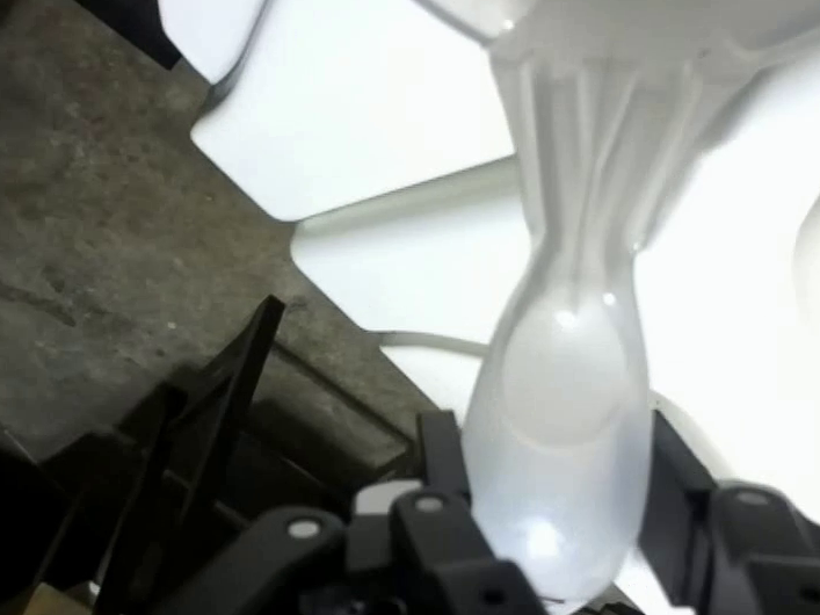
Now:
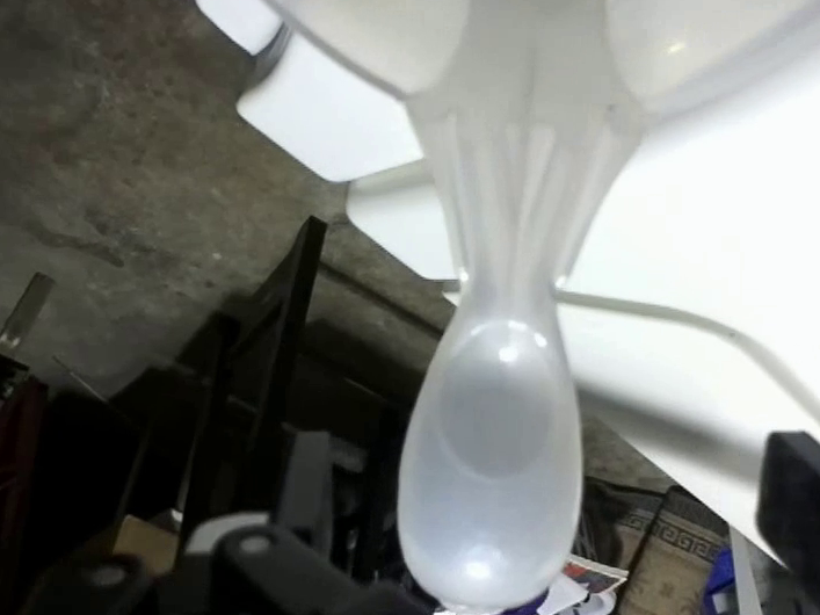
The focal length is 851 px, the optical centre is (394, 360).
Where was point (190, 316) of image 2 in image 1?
[137, 384]
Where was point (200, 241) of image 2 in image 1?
[155, 309]
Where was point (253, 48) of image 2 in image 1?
[215, 76]
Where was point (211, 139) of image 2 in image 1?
[180, 210]
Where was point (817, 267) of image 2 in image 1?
[739, 330]
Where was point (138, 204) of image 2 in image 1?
[98, 266]
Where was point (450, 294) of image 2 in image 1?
[387, 347]
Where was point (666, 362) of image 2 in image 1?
hidden
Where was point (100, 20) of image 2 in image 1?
[84, 83]
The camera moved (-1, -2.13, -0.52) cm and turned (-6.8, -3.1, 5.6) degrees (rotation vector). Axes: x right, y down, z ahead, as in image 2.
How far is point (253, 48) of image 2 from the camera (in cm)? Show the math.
Match in image 1: (215, 76)
Lens distortion: small
Without the rotation = (215, 76) rotated by (6.8, 3.1, -5.6) degrees = (223, -20)
Shift in y = -20 - 48 = -68 px
Pixels from centre = -20 - 360 = -380 px
Depth = (focal length * move down - pixels from centre * move ahead) / shift = (851 * (-2.13) - (-380) * (-0.52)) / (-68) = (-1812.63 - 197.6) / (-68) = -2010.23 / (-68) = 29.6 cm
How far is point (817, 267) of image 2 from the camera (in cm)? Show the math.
Match in image 1: (739, 330)
Lens distortion: small
Without the rotation = (739, 330) rotated by (6.8, 3.1, -5.6) degrees = (789, 189)
Shift in y = 189 - 267 = -78 px
Pixels from centre = 189 - 360 = -171 px
Depth = (focal length * move down - pixels from centre * move ahead) / shift = (851 * (-2.13) - (-171) * (-0.52)) / (-78) = (-1812.63 - 88.92) / (-78) = -1901.55 / (-78) = 24.4 cm
